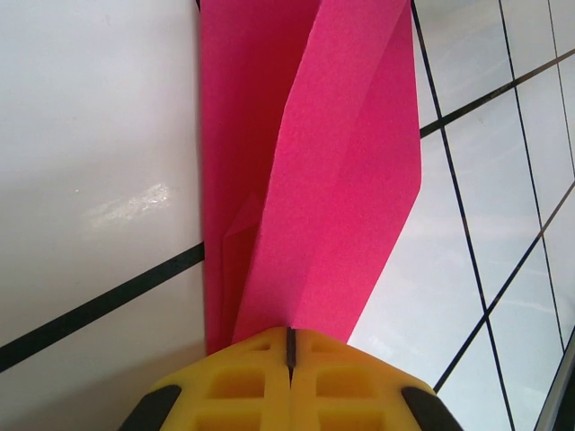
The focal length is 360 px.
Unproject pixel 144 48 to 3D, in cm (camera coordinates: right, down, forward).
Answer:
(-3.1, -3.7, 7.7)

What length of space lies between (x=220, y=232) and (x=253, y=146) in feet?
0.077

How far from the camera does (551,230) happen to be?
0.252m

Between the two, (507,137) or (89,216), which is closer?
(89,216)

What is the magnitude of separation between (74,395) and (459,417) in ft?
0.530

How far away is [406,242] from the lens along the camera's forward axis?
0.452 feet

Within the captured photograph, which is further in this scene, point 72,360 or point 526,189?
point 526,189

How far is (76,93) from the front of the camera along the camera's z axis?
6.9 cm

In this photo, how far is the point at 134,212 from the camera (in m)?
0.075

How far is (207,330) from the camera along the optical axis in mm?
85

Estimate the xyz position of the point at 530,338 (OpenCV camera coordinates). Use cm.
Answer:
(15.3, 7.5, 22.0)

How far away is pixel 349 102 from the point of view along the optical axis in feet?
0.371

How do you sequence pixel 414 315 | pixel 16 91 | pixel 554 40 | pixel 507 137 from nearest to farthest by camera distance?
1. pixel 16 91
2. pixel 414 315
3. pixel 507 137
4. pixel 554 40

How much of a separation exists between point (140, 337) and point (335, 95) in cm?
8.5

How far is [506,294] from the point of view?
0.648 ft

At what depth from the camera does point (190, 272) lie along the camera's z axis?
0.271ft

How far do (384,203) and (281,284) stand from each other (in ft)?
0.178

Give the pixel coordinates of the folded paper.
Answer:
(332, 180)
